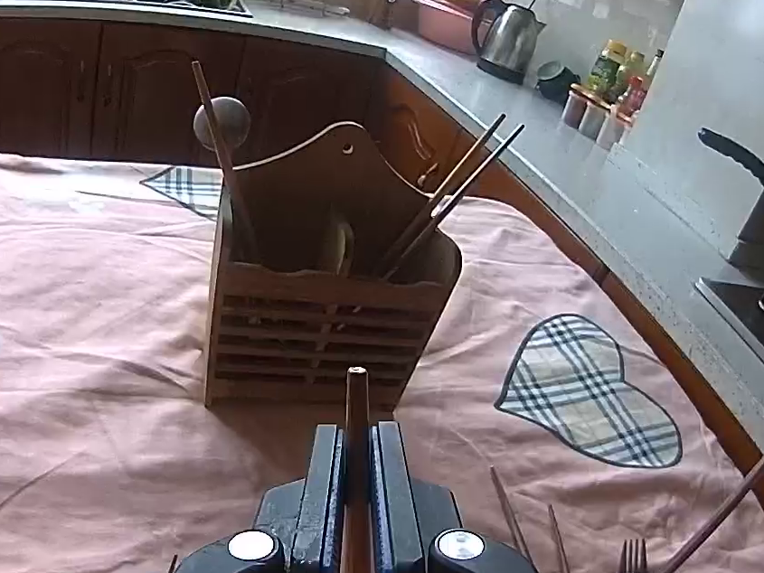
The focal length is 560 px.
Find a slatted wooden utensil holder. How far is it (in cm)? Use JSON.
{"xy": [326, 310], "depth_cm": 33.6}
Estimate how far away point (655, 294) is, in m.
0.593
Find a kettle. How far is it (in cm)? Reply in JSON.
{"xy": [509, 39], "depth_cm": 141.6}
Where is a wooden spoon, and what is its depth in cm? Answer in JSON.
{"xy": [222, 125], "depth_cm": 31.8}
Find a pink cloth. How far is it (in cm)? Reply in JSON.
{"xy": [60, 427], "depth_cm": 30.7}
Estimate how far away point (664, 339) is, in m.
0.577
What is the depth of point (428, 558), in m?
0.071
